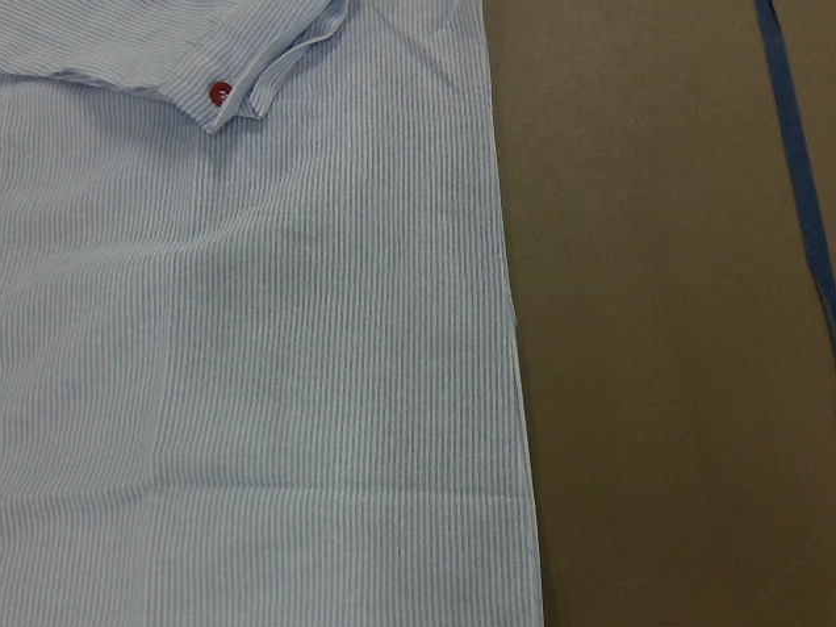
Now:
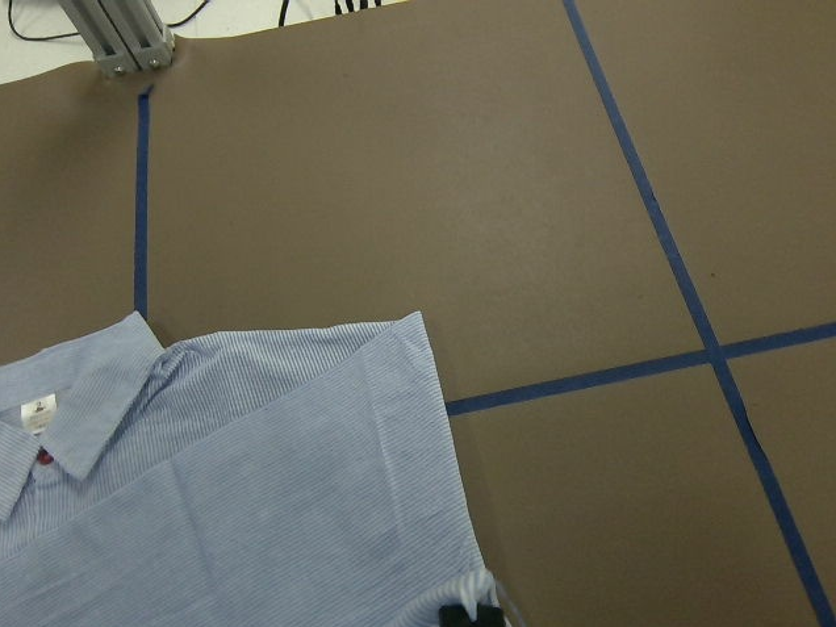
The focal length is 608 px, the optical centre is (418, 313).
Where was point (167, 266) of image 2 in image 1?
out of view
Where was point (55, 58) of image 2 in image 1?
out of view
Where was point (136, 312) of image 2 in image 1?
out of view
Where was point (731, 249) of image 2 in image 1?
out of view
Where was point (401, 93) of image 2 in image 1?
out of view
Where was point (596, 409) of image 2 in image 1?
out of view
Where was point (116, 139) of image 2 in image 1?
out of view
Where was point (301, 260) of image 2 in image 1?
out of view
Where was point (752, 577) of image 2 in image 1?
[726, 149]
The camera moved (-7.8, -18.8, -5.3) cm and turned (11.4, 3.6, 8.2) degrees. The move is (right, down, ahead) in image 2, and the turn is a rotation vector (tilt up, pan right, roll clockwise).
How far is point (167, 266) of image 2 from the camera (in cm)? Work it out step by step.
In image 1: out of view, so can't triangulate
Depth ~ 47.6 cm
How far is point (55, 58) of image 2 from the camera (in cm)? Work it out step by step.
In image 1: out of view, so can't triangulate
Depth ~ 74.1 cm
